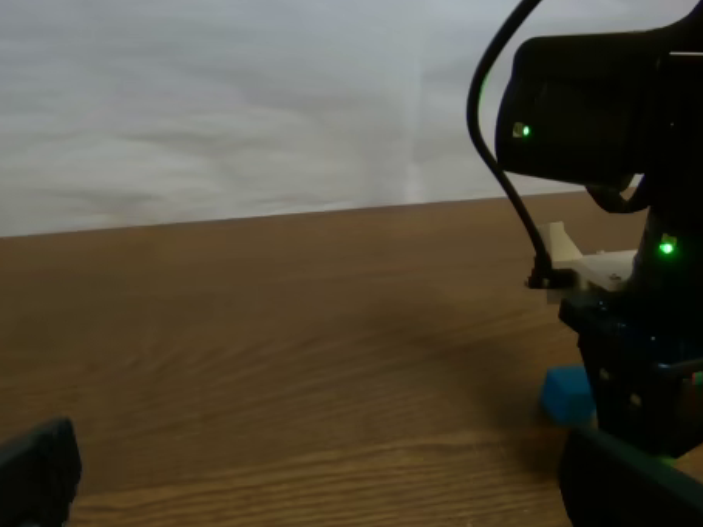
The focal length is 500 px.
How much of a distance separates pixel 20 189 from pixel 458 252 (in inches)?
19.91

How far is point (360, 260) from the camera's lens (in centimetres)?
54.6

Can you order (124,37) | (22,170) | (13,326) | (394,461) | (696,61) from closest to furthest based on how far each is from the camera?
(696,61) < (394,461) < (13,326) < (124,37) < (22,170)

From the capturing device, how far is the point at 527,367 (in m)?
0.399

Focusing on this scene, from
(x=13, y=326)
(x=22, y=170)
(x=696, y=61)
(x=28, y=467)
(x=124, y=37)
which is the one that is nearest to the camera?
(x=28, y=467)

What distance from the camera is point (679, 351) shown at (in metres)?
0.229

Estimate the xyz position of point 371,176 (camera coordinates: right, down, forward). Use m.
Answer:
(0.025, -0.113, 0.661)

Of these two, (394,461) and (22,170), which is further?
(22,170)

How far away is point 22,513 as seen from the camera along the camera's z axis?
7.9 cm

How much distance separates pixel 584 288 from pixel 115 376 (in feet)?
1.080

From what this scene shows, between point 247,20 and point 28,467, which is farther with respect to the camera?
point 247,20

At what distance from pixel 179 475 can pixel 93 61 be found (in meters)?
0.437

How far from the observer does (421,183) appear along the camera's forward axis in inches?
26.91

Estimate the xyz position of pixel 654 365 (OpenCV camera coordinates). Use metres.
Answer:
(0.130, 0.044, 0.224)

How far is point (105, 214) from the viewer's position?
59.1 cm

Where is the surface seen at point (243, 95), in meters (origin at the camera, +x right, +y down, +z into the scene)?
(-0.125, -0.193, 0.569)

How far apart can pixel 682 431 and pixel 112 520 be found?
291 millimetres

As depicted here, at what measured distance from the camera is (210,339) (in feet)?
1.359

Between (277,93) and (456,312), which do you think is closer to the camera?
(456,312)

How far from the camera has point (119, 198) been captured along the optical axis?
587 mm

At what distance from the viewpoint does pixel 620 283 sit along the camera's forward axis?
27.7cm

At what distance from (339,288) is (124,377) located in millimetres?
214

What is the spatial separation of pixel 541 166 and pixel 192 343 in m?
0.297
